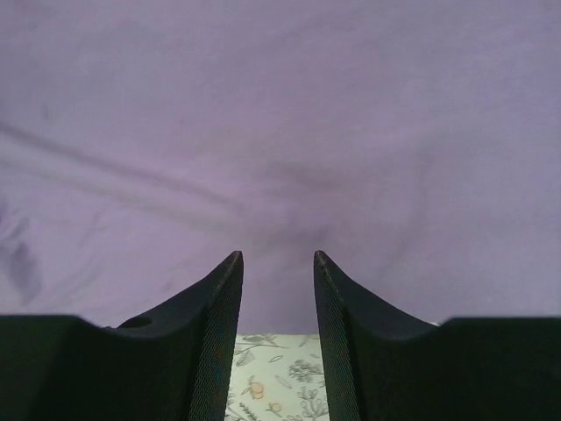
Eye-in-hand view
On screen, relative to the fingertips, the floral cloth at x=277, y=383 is lower.
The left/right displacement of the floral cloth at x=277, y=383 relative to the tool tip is 0.001 metres left.
